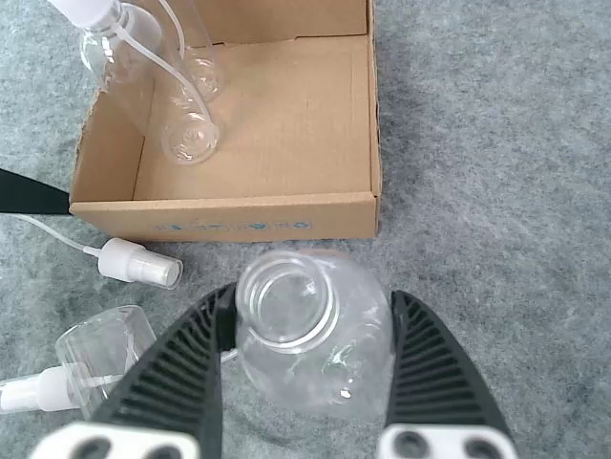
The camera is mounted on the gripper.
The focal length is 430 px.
Do you think the surface at (328,229) or the uncapped bottle at (321,348) is closer to the camera? Tell me briefly. Answer: Going with the uncapped bottle at (321,348).
Do you think the surface at (54,405) or the surface at (301,187) is closer to the camera? Tell me briefly. Answer: Going with the surface at (54,405).
Do you think the surface at (470,277) or the surface at (300,157) is closer to the camera? Tell me briefly. Answer: Going with the surface at (470,277).
For this image, is the surface at (53,308) less than 52cm away from the camera? Answer: yes
the depth at the surface at (443,177), in cm? Tell me briefly. Answer: The surface at (443,177) sits about 32.7cm away.
